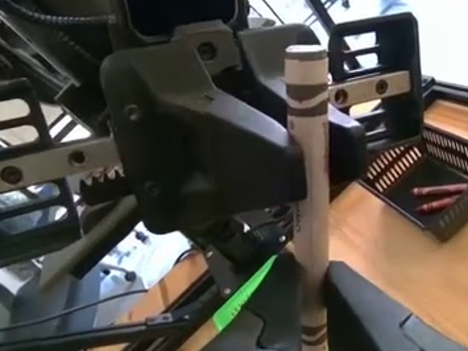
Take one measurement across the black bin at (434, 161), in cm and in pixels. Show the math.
True span ~ 11.0 cm
Edges: (405, 215), (461, 138)
Span in the image = sqrt((461 - 405)**2 + (215 - 138)**2) = 95 px
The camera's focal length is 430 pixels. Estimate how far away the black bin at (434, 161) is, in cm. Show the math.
Distance from the camera = focal length * true span / span in the image = 430 * 11.0 / 95 = 49.8 cm
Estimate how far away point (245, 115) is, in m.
0.10
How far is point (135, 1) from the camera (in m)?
0.15
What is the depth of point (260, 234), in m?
0.62
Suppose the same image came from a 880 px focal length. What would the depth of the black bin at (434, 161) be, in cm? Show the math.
Distance from the camera = focal length * true span / span in the image = 880 * 11.0 / 95 = 101.9 cm
